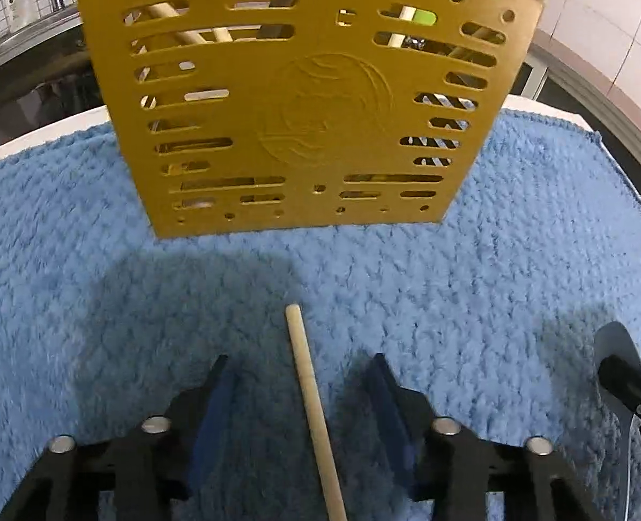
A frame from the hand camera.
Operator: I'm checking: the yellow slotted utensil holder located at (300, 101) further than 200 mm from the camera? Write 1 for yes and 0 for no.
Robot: 0
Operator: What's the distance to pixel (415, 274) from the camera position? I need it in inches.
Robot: 6.1 in.
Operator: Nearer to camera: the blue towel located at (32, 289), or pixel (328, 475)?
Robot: Pixel (328, 475).
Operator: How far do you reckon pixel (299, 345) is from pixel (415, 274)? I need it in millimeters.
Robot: 66 mm.
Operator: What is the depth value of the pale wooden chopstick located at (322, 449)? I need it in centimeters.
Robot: 10.3 cm.
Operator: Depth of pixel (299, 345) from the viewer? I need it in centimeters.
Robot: 12.3 cm.
